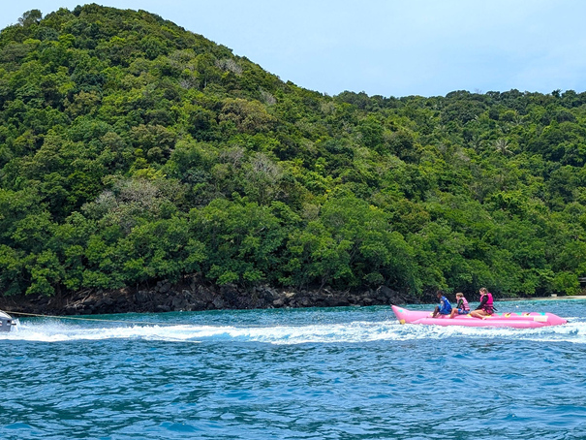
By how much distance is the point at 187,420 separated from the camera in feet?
37.7

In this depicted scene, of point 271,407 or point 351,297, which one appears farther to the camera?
point 351,297

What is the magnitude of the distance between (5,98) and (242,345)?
6154 cm

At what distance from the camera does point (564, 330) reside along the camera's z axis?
23.8 m

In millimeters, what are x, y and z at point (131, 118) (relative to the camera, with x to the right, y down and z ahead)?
(-17620, -11028, 67984)

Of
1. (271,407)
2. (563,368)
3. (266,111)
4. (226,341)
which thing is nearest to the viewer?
(271,407)

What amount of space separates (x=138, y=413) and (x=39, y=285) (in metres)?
38.9

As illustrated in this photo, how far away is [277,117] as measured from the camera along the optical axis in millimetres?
77309

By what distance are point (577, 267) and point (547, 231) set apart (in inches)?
239

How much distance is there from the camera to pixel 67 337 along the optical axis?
989 inches

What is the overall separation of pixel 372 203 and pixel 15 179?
3603cm

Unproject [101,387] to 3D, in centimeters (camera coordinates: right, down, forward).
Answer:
(-451, 393, 1472)

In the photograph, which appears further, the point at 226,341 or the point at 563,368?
the point at 226,341

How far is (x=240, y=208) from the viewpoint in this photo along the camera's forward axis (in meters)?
54.0

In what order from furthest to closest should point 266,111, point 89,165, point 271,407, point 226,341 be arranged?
point 266,111
point 89,165
point 226,341
point 271,407

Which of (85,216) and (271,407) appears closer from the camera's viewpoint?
(271,407)

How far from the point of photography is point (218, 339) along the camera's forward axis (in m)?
23.8

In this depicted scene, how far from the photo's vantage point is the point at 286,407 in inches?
493

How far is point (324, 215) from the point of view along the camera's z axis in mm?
57942

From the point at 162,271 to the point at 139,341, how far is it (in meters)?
26.6

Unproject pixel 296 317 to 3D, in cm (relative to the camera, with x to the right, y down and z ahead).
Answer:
(22, 573, 3736)

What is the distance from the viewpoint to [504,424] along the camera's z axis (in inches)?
428

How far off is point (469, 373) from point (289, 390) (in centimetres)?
464
